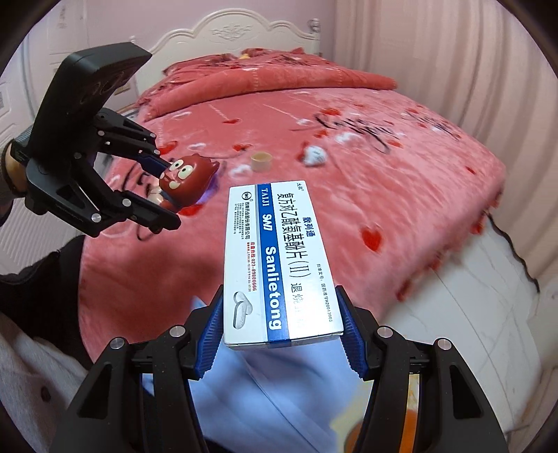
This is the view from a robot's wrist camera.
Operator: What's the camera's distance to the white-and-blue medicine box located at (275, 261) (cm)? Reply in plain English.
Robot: Roughly 11.5 centimetres.
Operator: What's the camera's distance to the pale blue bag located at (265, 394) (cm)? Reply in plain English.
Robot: Roughly 15.9 centimetres.
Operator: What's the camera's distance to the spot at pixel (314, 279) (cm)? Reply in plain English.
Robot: Roughly 10.7 centimetres.
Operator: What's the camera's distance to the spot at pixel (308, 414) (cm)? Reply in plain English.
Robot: Roughly 14.6 centimetres.
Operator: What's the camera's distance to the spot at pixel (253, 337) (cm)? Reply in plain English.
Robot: Roughly 9.1 centimetres.
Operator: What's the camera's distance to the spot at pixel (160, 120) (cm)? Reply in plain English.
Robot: Roughly 70.2 centimetres.
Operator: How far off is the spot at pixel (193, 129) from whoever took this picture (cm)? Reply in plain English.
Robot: Around 58.9 centimetres.
